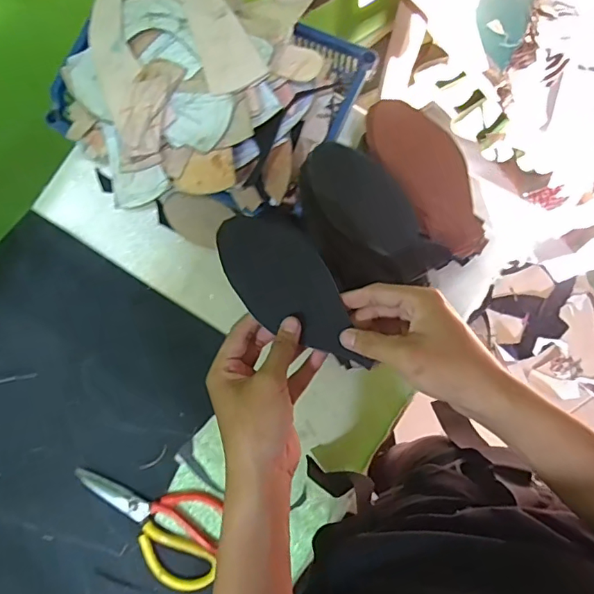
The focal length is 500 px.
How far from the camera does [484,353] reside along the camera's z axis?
368mm

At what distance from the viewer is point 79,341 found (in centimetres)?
66.8

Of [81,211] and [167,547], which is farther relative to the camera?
[81,211]

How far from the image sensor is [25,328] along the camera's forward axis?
2.191 feet

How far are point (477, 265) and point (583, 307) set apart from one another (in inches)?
33.57

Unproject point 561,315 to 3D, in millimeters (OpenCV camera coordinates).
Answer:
(719, 50, 1349)

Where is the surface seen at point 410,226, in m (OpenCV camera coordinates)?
(0.119, -0.074, 0.523)

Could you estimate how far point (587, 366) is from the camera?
1.32 meters

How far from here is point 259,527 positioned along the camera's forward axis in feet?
1.12

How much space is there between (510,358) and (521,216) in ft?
2.49

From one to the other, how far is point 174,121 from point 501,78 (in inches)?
22.56

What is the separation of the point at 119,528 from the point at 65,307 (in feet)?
0.97

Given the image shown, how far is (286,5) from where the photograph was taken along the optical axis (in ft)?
2.08

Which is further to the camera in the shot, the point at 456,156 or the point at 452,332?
the point at 456,156

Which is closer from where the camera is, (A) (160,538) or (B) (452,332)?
(B) (452,332)

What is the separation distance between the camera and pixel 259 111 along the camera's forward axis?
0.57 m

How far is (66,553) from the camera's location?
61.3 centimetres

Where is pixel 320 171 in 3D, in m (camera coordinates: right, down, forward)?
(0.025, -0.133, 0.526)

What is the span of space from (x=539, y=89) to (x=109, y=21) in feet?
2.12

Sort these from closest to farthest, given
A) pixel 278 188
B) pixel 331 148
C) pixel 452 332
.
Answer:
pixel 452 332 < pixel 331 148 < pixel 278 188

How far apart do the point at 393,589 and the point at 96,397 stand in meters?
0.46

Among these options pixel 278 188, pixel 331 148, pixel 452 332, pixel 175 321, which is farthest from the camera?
pixel 175 321

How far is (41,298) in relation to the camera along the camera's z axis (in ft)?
2.23
